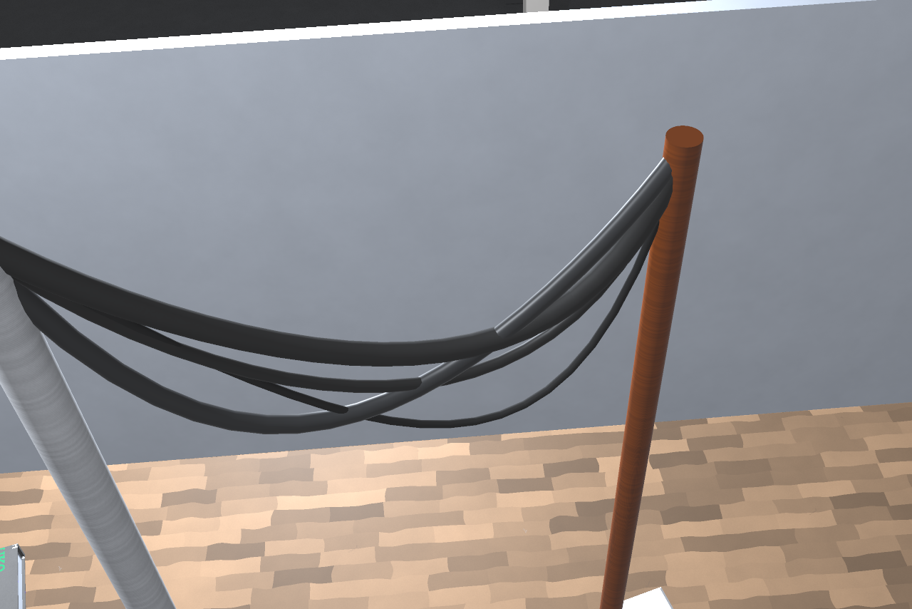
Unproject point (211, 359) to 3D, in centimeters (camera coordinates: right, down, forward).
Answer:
(-8.2, 1.8, 32.6)

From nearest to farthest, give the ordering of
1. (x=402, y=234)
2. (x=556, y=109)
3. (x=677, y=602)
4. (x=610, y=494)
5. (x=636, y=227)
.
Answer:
(x=636, y=227) → (x=677, y=602) → (x=610, y=494) → (x=556, y=109) → (x=402, y=234)

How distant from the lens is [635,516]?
1.614 ft

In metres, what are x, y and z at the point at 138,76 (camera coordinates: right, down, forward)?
(-0.285, -0.204, 0.878)

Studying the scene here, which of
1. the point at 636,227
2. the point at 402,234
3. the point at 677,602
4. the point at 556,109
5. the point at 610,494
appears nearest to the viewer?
the point at 636,227

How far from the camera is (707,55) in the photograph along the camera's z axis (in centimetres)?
90.4

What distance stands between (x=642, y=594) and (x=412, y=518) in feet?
0.567

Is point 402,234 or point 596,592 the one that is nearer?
point 596,592

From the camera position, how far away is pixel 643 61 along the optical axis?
0.904 meters

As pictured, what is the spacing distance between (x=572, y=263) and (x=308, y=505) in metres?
0.432

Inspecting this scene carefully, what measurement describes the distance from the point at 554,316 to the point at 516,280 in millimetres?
721

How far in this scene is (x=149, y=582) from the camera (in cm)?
38.7

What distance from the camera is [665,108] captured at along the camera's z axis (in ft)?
3.091

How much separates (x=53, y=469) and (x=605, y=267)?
206mm

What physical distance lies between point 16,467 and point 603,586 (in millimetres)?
965

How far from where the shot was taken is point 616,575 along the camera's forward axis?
53.1cm

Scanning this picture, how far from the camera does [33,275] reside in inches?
10.90

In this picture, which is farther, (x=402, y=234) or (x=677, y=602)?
(x=402, y=234)

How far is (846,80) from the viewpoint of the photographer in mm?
934

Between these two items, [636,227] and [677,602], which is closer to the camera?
[636,227]

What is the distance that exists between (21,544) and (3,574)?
0.122 ft

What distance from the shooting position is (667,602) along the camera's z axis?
647mm

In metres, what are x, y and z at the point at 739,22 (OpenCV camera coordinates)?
(0.256, -0.254, 0.882)
